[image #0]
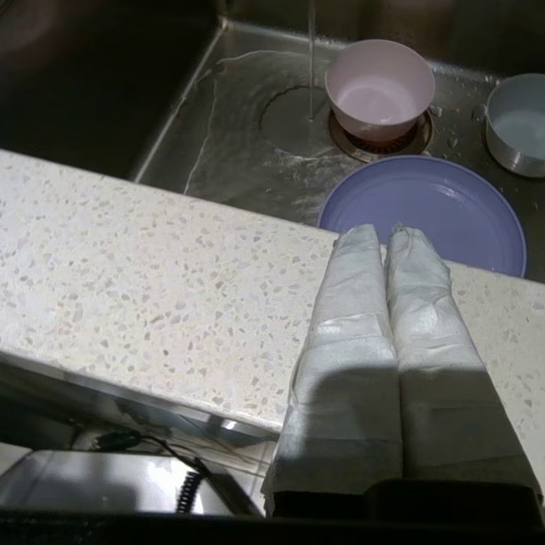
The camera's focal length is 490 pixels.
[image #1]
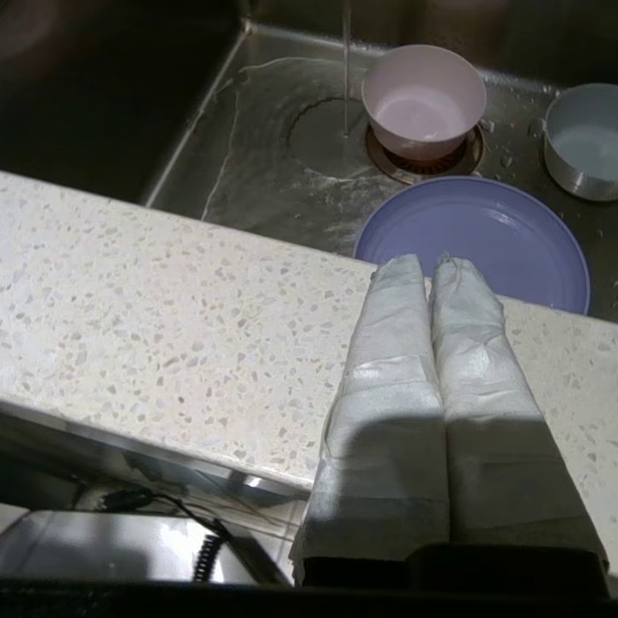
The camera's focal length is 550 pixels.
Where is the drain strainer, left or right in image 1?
right

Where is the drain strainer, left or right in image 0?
right

